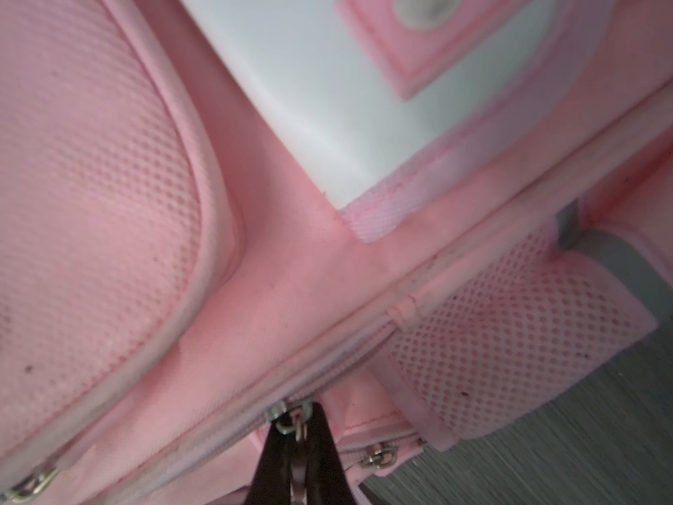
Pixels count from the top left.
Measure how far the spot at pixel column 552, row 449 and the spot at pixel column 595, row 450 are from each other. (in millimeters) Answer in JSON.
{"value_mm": 21}
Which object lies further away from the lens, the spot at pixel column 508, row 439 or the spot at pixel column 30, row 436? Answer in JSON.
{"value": "spot at pixel column 508, row 439"}
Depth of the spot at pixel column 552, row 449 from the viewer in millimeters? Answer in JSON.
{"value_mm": 155}
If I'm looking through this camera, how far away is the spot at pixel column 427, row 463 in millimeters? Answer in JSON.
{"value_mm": 148}
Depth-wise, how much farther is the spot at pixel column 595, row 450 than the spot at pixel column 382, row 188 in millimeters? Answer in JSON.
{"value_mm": 98}
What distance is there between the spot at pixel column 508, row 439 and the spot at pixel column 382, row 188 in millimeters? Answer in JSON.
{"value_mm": 154}
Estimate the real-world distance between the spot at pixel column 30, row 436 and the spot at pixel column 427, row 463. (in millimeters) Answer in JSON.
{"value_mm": 158}
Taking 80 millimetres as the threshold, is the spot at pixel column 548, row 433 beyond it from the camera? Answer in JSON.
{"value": true}
